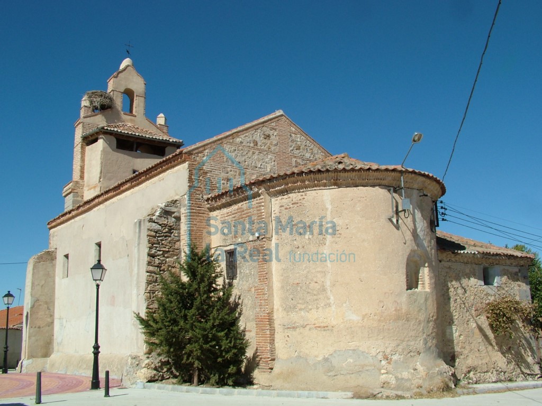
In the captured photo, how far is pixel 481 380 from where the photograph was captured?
14961mm

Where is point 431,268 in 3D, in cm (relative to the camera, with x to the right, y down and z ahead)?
(418, 171, 1390)

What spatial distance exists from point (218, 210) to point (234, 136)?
3005 mm

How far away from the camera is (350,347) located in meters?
12.4

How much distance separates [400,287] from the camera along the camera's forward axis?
12.9 meters

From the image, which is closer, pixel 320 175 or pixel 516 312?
pixel 320 175

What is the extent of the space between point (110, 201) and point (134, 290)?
4.77 metres

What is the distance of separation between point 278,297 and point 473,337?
597 centimetres

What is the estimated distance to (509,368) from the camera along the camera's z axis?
621 inches

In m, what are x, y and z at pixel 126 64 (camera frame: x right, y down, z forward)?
(-7.29, -7.00, 27.02)

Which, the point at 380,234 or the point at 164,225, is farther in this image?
the point at 164,225

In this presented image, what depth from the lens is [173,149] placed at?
979 inches

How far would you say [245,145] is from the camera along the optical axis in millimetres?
17984

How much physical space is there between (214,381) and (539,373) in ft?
33.3

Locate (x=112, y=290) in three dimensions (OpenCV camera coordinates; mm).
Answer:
(-5387, 2977, 18156)

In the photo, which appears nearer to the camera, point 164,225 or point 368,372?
point 368,372

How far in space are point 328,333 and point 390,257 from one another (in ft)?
7.72

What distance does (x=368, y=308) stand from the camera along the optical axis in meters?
12.6

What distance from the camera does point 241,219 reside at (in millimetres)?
15016

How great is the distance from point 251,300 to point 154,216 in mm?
4064

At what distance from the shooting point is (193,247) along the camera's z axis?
589 inches
